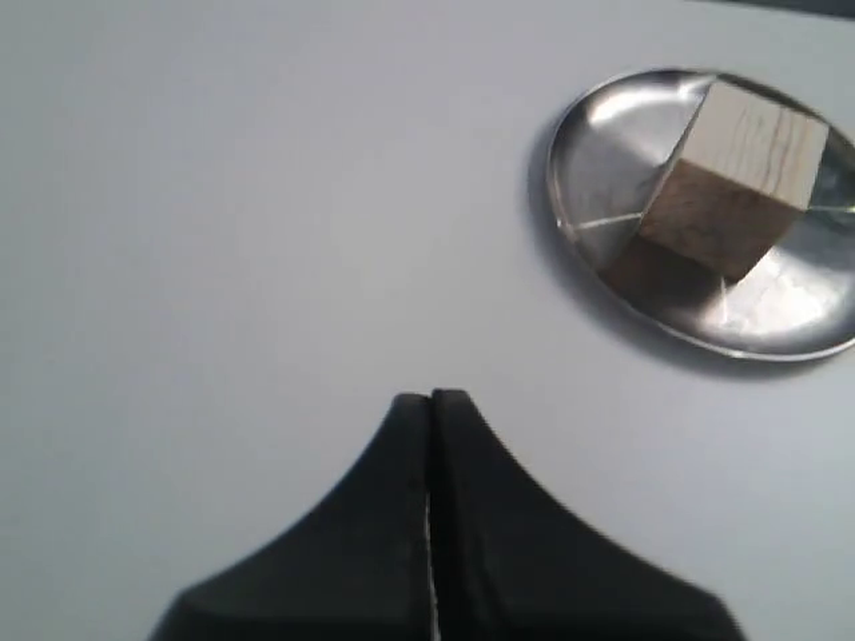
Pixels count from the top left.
Before I do anything, I need to know how wide the cube is. Tell me briefly. 0.080 meters or so.
Is the cube or is the plate the farther one from the camera? Tell me briefly. The plate, I'd say.
